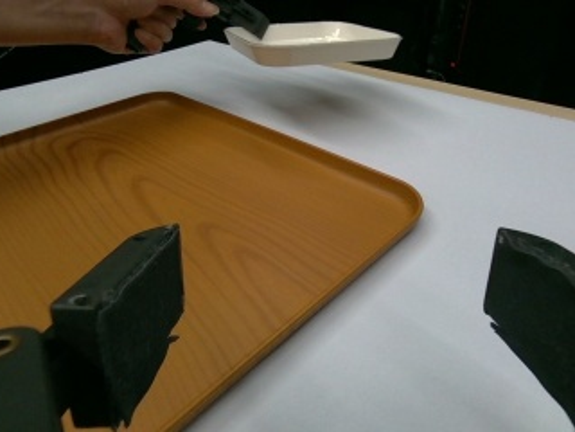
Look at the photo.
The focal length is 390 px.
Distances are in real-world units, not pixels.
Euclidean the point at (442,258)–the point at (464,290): 0.028 m
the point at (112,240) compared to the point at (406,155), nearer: the point at (112,240)
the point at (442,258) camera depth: 0.244 m
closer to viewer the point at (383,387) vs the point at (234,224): the point at (383,387)
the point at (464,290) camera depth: 0.222 m
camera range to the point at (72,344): 0.064 m
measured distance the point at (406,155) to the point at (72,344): 0.326 m
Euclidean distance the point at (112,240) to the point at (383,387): 0.196 m
